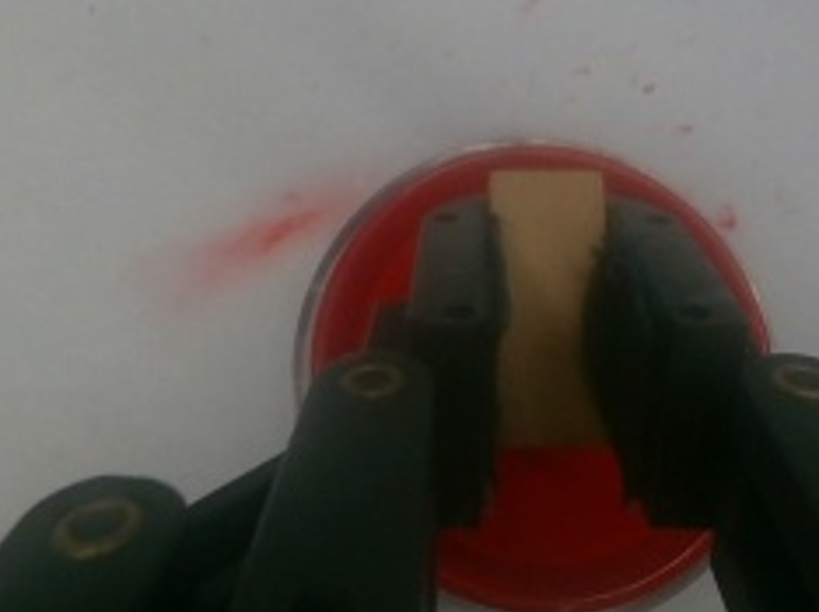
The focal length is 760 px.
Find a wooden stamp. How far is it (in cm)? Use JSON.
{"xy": [547, 281], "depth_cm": 10.1}
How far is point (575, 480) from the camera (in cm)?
10.9
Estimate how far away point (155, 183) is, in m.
0.14
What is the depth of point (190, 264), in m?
0.14
